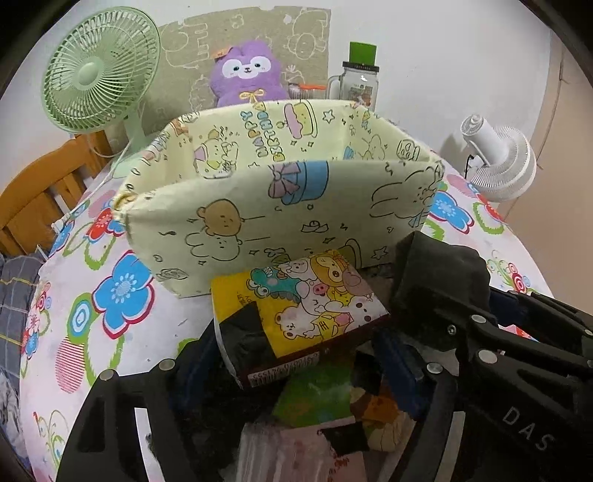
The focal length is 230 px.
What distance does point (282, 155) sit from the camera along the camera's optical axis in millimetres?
230

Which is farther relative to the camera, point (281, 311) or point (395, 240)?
point (395, 240)

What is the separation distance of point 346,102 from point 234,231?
196 mm

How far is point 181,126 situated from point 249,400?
23.6 centimetres

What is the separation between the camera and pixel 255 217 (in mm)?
107

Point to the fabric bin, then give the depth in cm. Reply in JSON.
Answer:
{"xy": [281, 208], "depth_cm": 10.8}

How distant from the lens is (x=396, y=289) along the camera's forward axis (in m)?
0.116

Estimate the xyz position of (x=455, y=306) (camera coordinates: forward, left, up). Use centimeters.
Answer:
(8.3, -7.0, -2.1)

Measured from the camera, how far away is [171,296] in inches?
6.50

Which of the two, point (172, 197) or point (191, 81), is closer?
point (172, 197)

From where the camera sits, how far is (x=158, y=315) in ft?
0.505

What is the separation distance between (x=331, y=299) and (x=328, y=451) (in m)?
0.080

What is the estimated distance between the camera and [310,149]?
0.230m

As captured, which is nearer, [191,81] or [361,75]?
[361,75]

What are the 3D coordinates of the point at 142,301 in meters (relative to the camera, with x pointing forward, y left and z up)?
(0.160, 0.134, -0.036)

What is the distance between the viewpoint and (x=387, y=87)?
0.438 metres

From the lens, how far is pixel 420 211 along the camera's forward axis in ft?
0.447

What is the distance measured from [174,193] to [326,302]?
0.277 ft

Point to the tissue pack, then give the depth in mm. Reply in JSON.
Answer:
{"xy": [300, 308], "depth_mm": 96}
